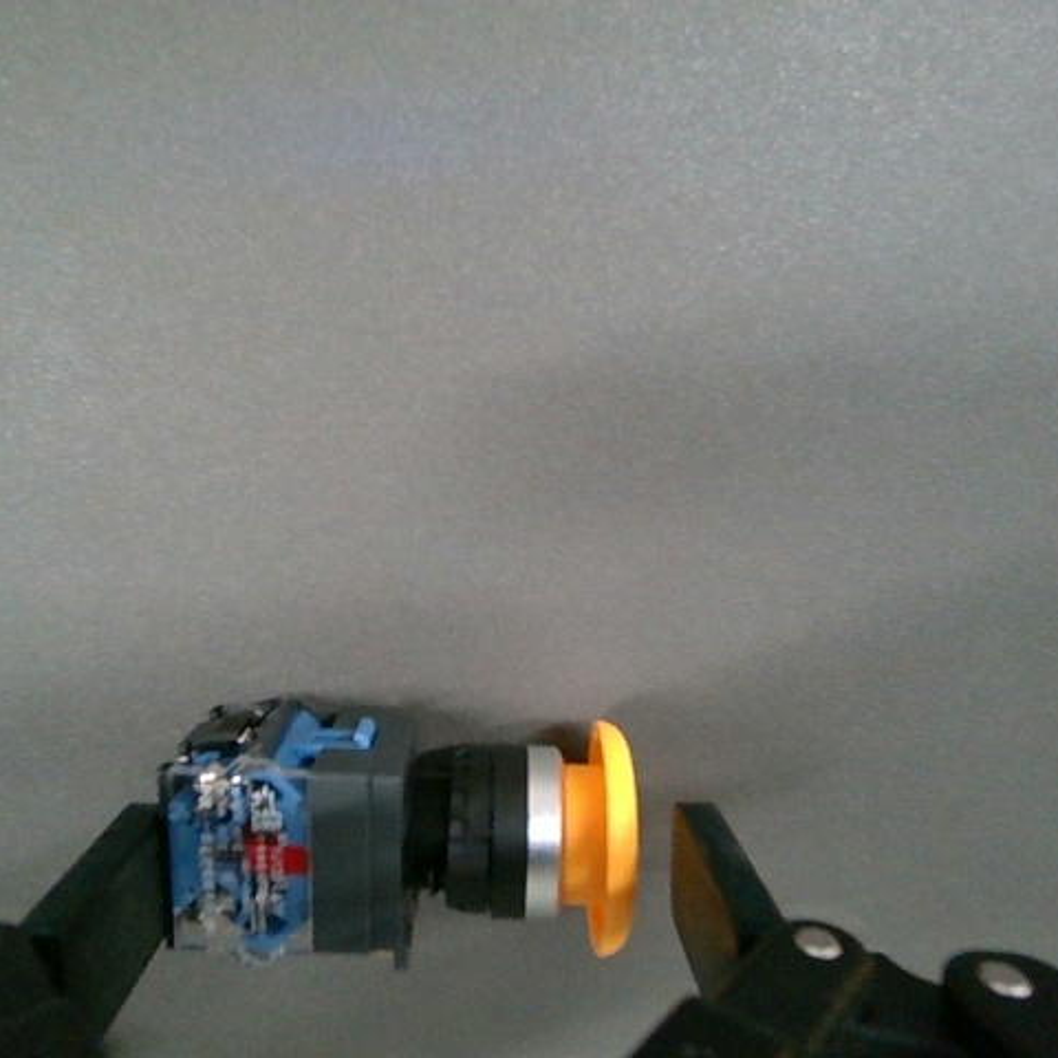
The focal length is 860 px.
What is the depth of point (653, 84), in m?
0.149
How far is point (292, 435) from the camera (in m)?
0.154
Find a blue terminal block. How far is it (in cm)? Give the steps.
Pixel: (283, 792)
Edge pixels: (283, 953), (287, 700)
Size in the image = √((287 - 283)² + (953 - 700)²) = 253 px
Actual size ≈ 4.0 cm
Depth = focal length × actual size / size in the image = 860 × 4.0 / 253 = 13.6 cm
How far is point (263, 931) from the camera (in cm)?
13.1
